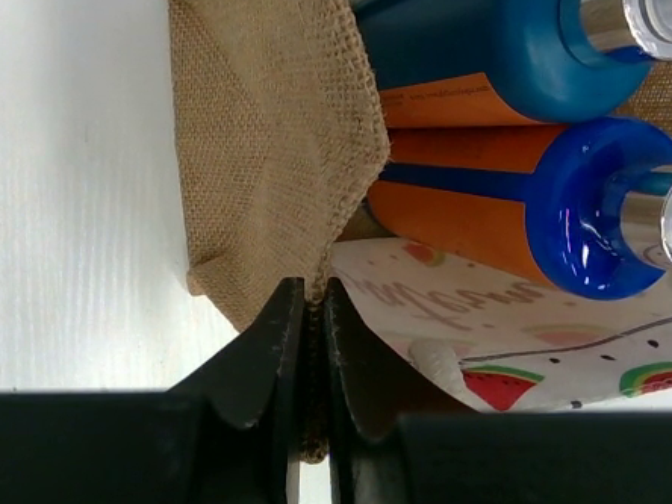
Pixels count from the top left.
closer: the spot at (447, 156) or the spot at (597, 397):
The spot at (597, 397).
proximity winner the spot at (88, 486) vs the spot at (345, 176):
The spot at (88, 486).
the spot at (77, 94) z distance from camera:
24 cm.
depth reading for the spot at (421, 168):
22 cm.
